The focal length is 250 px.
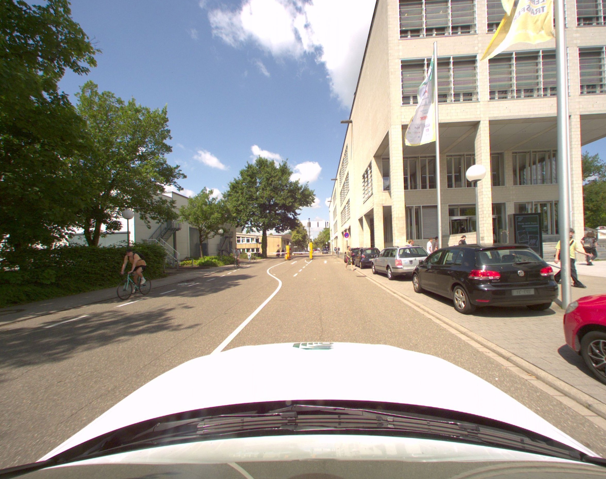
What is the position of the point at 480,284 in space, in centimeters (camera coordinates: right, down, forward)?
(353, 88, 485)

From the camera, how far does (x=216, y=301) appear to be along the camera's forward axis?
297 inches

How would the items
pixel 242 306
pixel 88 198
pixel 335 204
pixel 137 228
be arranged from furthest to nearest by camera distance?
1. pixel 335 204
2. pixel 137 228
3. pixel 88 198
4. pixel 242 306

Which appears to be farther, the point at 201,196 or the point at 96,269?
the point at 201,196

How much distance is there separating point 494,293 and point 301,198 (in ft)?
125

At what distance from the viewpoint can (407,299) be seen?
7.12m

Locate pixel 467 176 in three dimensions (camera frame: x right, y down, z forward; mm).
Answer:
(5373, -2021, 8102)

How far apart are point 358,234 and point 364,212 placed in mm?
4896

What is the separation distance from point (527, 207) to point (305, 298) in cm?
2384

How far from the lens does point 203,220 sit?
2645 centimetres

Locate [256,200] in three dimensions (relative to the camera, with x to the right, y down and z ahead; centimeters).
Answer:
(-857, -711, 4676)

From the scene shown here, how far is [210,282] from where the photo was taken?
1293 cm

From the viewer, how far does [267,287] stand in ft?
32.8

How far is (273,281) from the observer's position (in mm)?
11882

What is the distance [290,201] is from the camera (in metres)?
39.7

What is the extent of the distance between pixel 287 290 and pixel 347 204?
34.0 m

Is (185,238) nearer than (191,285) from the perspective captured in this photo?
No

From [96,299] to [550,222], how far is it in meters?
30.6

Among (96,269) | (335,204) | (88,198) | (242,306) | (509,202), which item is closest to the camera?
(242,306)

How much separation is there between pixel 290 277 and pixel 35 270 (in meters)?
9.91

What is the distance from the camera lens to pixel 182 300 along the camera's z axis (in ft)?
26.7

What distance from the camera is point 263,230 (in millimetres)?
47071
